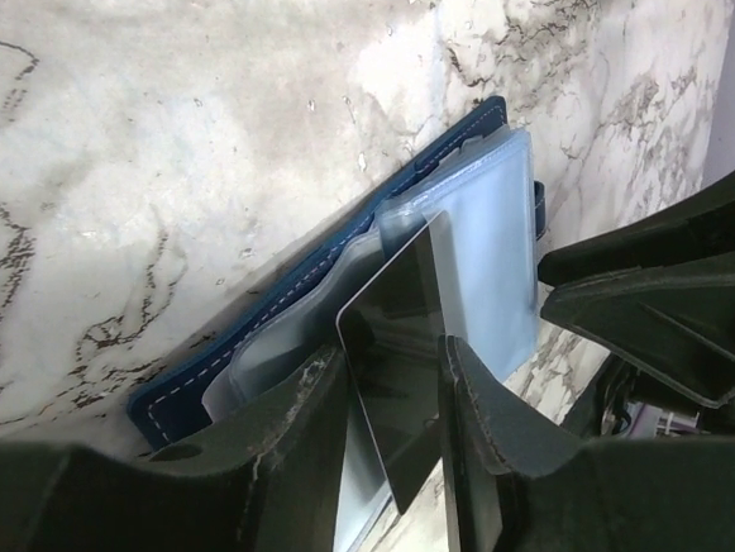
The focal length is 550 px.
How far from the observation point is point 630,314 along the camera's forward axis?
0.660 feet

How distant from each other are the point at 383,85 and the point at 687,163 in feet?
1.665

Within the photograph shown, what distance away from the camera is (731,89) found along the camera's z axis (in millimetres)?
616

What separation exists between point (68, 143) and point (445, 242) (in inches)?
4.00

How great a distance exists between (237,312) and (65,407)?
38 mm

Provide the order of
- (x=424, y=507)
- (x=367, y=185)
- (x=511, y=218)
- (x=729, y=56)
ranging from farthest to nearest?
(x=729, y=56) → (x=424, y=507) → (x=511, y=218) → (x=367, y=185)

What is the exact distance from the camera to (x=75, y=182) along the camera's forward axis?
0.096 metres

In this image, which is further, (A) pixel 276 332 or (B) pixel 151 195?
(A) pixel 276 332

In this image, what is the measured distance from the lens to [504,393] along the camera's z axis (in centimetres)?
9.8

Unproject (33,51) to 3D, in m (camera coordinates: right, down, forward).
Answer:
(-0.050, -0.034, 0.087)

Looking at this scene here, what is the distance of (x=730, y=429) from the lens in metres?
0.420

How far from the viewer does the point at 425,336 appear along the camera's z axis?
166 mm

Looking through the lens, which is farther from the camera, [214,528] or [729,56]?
[729,56]

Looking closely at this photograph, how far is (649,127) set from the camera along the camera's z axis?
1.256 ft

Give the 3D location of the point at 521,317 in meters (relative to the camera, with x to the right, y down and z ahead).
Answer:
(0.062, 0.016, 0.213)

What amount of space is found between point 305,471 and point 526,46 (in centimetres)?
18.4

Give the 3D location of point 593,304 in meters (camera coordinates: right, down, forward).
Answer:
(0.086, 0.011, 0.201)

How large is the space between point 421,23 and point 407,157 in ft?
0.124

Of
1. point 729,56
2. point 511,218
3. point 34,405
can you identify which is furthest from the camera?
point 729,56

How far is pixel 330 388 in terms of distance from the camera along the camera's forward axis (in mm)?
111

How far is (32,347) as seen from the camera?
97mm

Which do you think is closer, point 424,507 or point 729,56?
point 424,507

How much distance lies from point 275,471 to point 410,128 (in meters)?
0.117
